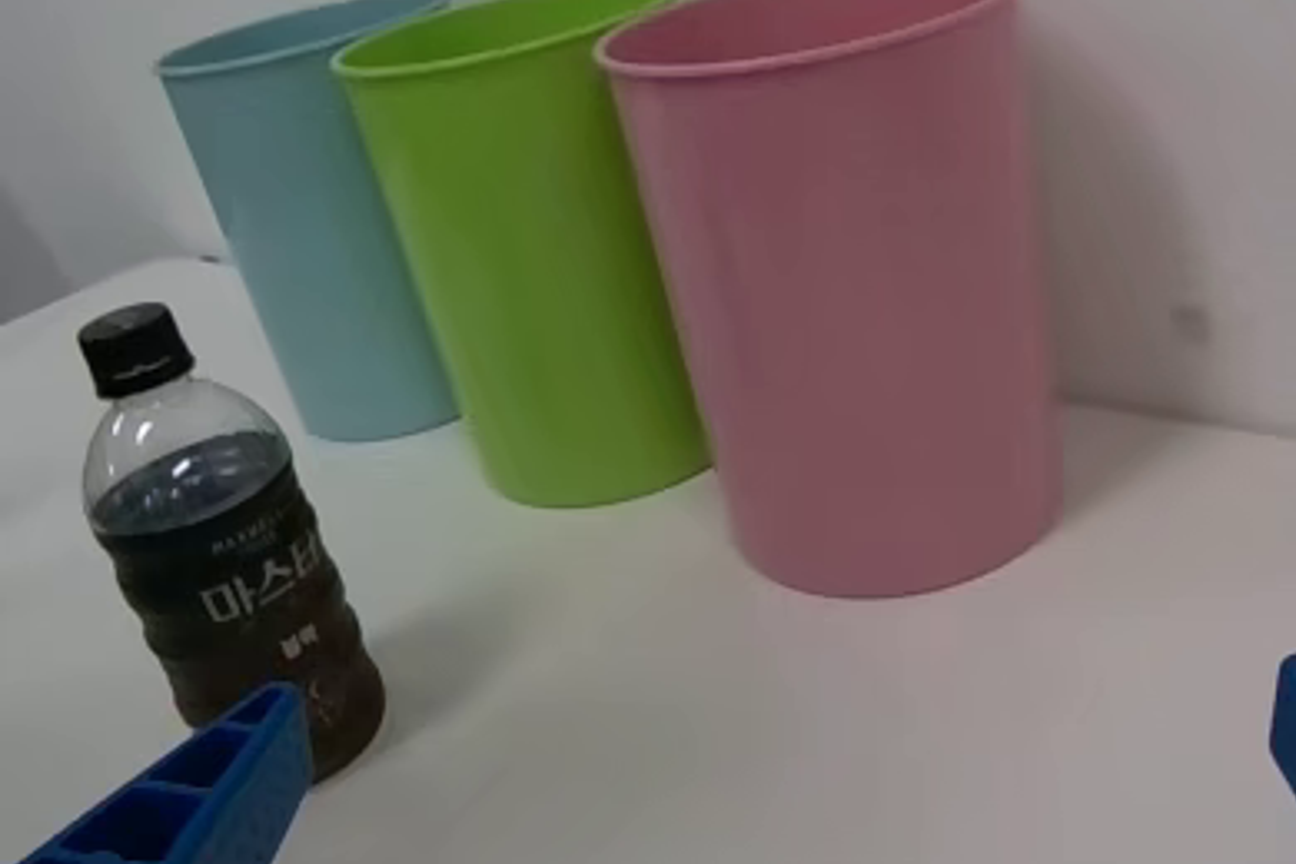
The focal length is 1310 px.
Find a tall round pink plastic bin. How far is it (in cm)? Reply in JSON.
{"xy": [845, 230], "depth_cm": 45.1}
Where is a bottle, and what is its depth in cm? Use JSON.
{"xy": [214, 533], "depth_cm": 43.3}
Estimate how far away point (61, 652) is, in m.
0.596
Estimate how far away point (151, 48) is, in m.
1.027
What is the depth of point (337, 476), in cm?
70.7
